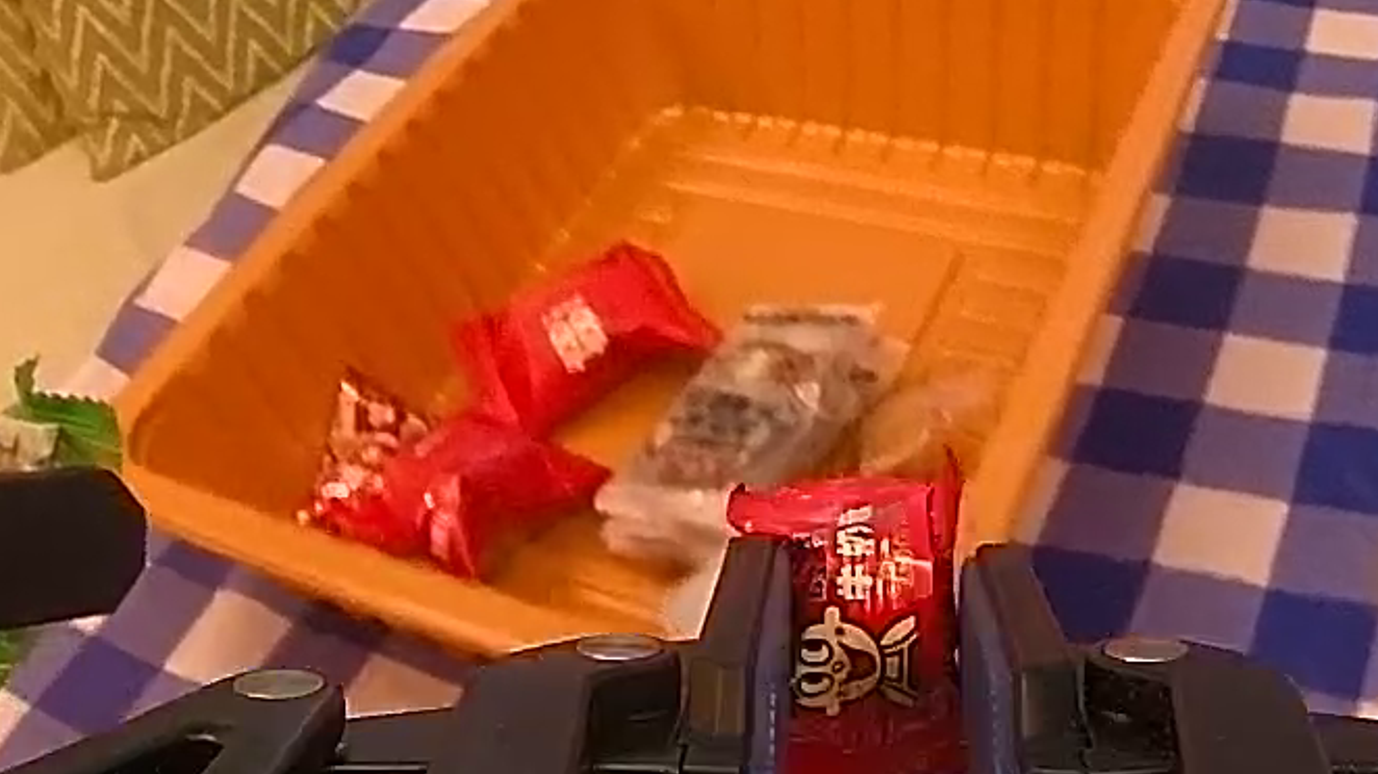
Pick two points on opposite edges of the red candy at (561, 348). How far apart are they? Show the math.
Actual span ~ 6.6 cm
Edges: (470, 395), (680, 287)
Apparent span = sqrt((680 - 470)**2 + (395 - 287)**2) = 236 px
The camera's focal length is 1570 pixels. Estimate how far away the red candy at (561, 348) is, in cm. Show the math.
Distance from the camera = focal length * actual span / apparent span = 1570 * 6.6 / 236 = 43.9 cm
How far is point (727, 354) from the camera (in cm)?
40.2
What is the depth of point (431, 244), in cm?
43.3
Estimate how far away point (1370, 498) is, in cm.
36.4
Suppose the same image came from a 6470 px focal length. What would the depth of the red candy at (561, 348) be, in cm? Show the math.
Distance from the camera = focal length * actual span / apparent span = 6470 * 6.6 / 236 = 180.9 cm
